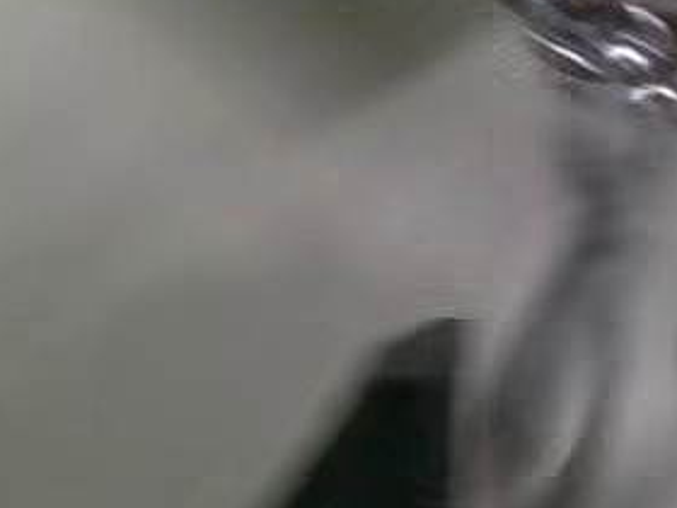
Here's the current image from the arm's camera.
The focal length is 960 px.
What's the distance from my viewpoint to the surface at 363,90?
About 17.0 centimeters from the camera.

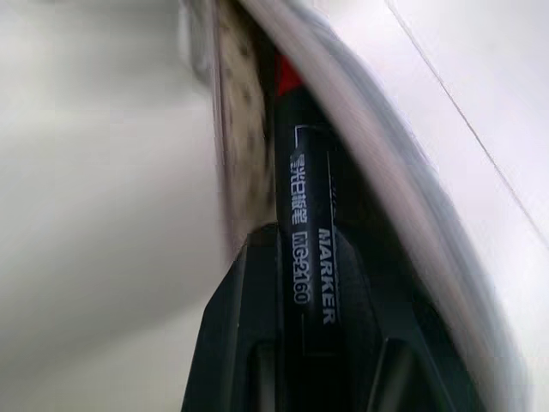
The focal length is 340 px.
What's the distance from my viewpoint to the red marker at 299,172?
About 8.9 centimeters from the camera.

